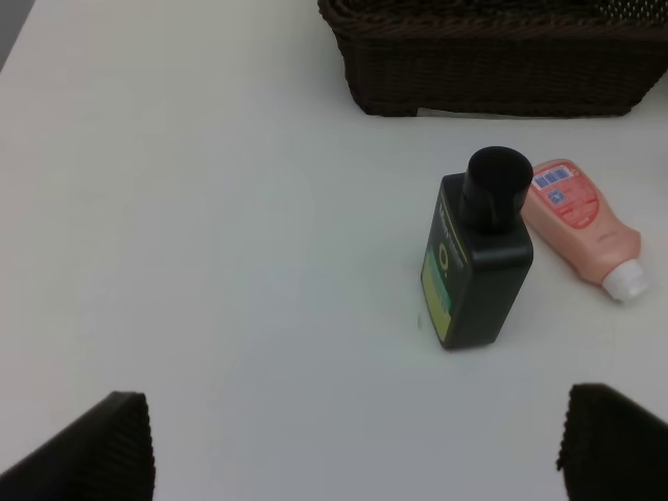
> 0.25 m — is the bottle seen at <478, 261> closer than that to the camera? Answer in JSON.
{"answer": false}
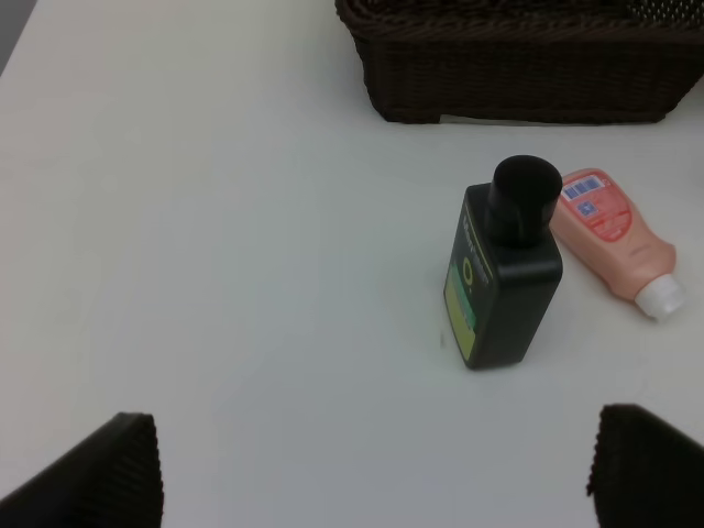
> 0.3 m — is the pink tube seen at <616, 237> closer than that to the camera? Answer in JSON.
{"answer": false}
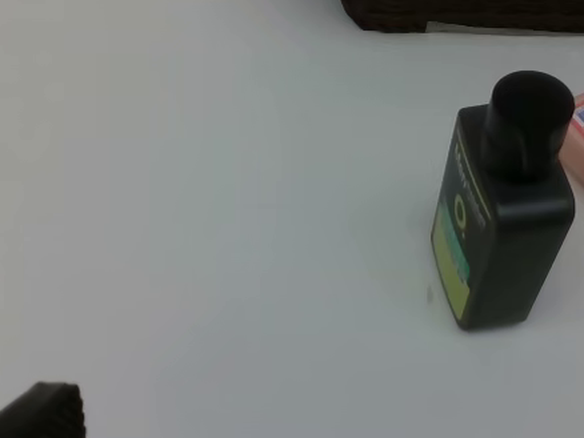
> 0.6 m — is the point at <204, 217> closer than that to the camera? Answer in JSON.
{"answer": true}
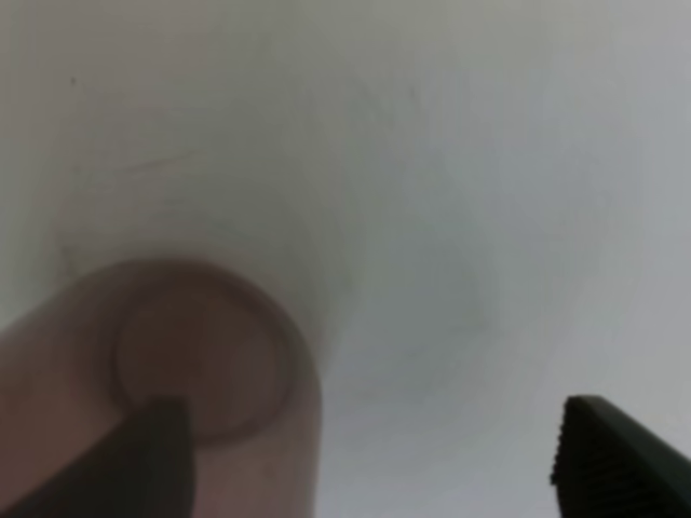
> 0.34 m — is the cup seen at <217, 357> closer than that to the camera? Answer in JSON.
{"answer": true}
